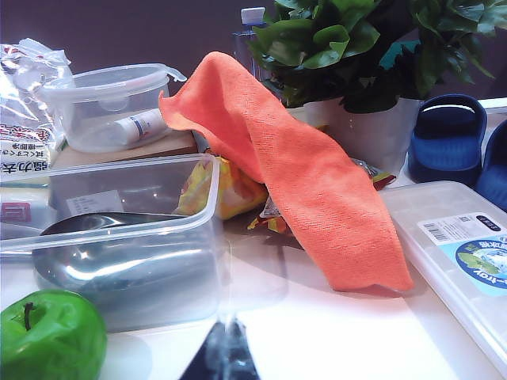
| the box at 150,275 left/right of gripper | Left. |
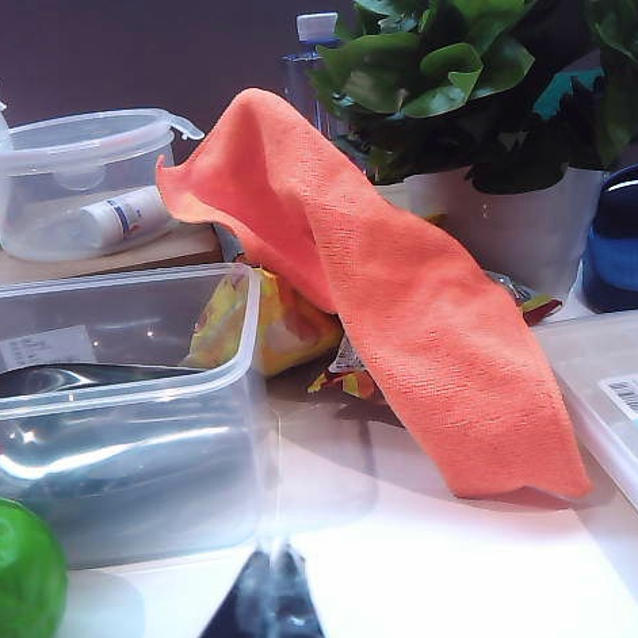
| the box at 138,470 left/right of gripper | Left. |
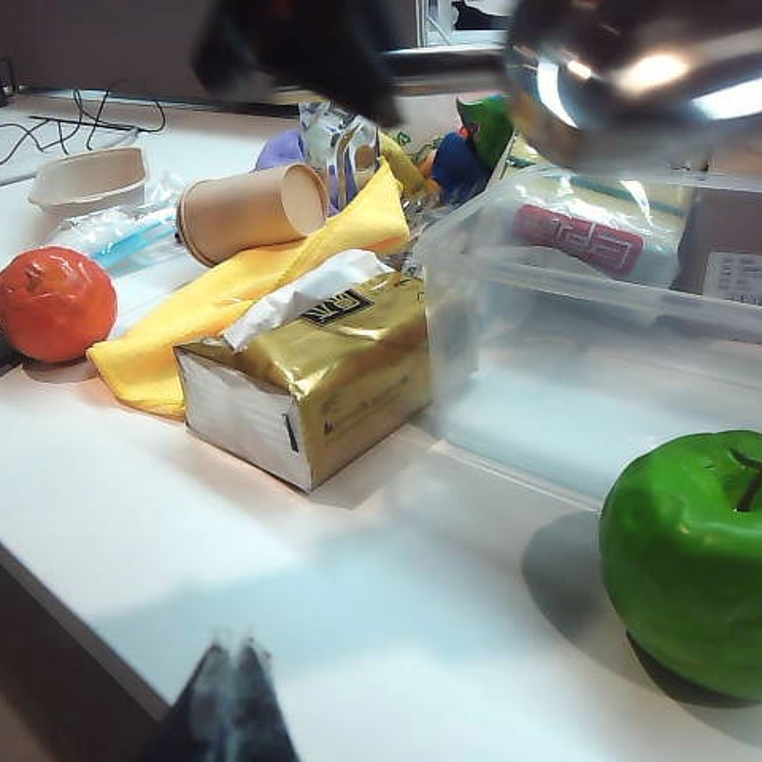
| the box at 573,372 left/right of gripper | Right. |
